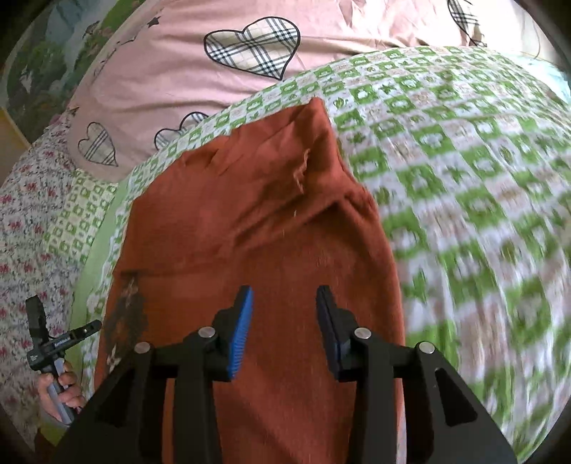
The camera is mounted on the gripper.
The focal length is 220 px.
Who's farther from the camera here, point (313, 172) or point (236, 95)?
A. point (313, 172) B. point (236, 95)
Answer: B
Identify the one closer to the camera: point (199, 155) or point (428, 239).
A. point (428, 239) B. point (199, 155)
Answer: A
Which is farther away in this picture, point (442, 295) or point (251, 126)?
A. point (251, 126) B. point (442, 295)
Answer: A
How far away does point (180, 355) sit from the point where this was shot? Round it.
Answer: 6 cm.
Can you estimate how far point (199, 155) is from point (236, 95)?
A. 9 cm B. 19 cm C. 40 cm D. 4 cm
Answer: B
What is the distance between point (180, 355) and point (313, 172), measured point to point?
A. 40 cm B. 20 cm
Answer: B
